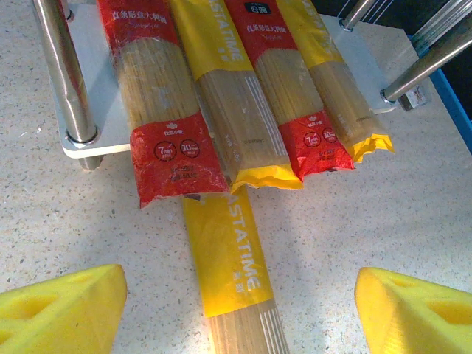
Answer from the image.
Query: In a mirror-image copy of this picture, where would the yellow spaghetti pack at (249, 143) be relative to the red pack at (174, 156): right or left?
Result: left
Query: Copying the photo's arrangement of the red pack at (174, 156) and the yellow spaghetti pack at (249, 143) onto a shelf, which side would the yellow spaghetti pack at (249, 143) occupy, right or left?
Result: right
